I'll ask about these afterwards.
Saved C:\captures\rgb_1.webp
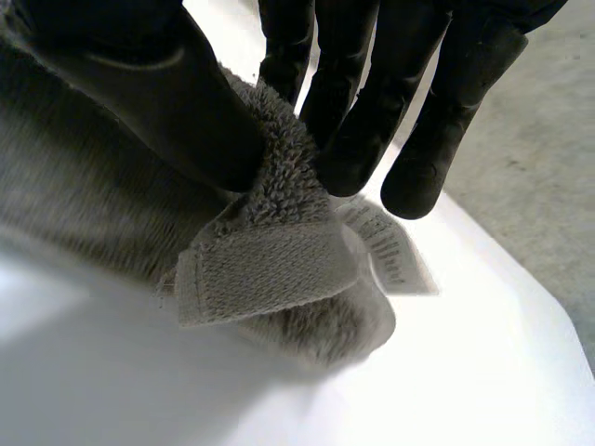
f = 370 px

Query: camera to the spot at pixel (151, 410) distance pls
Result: The spot at pixel (151, 410) has a depth from the camera of 0.124 metres.
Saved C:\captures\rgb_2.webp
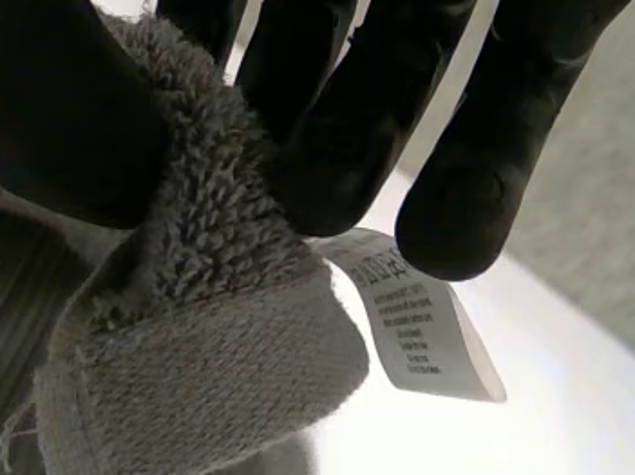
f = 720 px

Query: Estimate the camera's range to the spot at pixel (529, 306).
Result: From the viewpoint of this photo, the spot at pixel (529, 306) is 0.604 metres away.
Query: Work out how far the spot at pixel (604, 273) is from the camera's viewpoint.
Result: The distance between the lens and the spot at pixel (604, 273) is 0.681 metres.
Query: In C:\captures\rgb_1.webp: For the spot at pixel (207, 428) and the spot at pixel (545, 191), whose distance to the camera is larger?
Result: Between the spot at pixel (545, 191) and the spot at pixel (207, 428), the one that lies farther from the camera is the spot at pixel (545, 191).
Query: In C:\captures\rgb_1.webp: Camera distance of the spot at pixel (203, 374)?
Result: Looking through the camera, the spot at pixel (203, 374) is about 0.143 metres away.
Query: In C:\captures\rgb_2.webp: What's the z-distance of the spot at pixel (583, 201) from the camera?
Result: The range from the camera to the spot at pixel (583, 201) is 0.670 metres.
